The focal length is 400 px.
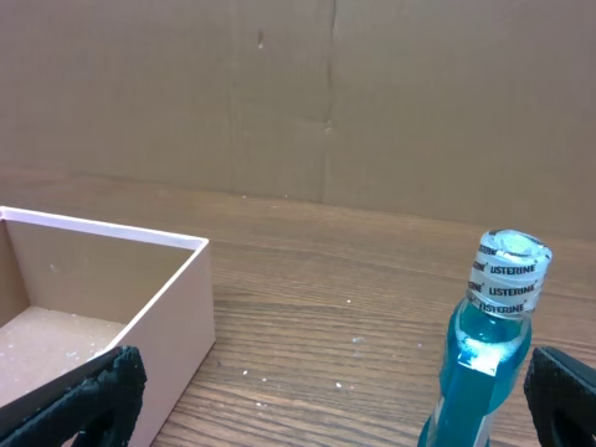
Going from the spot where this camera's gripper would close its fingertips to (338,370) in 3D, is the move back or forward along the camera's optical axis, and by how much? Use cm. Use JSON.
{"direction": "forward", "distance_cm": 23.9}

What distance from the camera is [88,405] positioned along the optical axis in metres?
0.079

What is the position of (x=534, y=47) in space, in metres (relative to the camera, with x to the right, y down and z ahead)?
(0.296, -0.220, 0.477)

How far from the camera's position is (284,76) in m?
0.567

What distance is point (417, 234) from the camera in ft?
1.826

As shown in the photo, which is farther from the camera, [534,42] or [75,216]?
[75,216]

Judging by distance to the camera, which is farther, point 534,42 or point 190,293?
point 534,42

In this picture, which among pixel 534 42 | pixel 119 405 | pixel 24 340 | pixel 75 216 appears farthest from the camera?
pixel 75 216

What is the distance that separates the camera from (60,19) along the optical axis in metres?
0.607

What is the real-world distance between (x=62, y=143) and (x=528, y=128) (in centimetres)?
72.9

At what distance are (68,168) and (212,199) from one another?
28.1 centimetres

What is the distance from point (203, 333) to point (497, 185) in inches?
17.92

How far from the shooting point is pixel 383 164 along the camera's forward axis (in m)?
0.589

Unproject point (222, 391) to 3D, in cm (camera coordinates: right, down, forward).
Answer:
(-5.7, 12.9, 31.4)

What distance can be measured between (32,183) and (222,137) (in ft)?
1.054

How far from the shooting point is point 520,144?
530 mm

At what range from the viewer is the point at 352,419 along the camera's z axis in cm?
29.2

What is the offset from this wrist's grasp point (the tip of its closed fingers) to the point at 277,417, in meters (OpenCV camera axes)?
(-0.022, 0.106, 0.199)

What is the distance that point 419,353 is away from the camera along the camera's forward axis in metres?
0.352

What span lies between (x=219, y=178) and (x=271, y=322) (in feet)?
1.112

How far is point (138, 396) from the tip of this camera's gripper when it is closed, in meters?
0.045

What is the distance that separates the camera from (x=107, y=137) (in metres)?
0.678

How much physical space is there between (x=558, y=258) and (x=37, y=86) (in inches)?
32.12

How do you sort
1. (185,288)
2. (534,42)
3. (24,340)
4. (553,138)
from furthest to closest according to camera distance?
(553,138) → (534,42) → (24,340) → (185,288)

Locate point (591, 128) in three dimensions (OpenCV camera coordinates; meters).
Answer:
(0.388, -0.126, 0.499)

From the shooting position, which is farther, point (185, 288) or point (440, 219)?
point (440, 219)

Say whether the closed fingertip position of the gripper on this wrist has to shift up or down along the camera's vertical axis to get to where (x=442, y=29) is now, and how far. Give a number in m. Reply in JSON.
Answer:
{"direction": "up", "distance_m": 0.281}
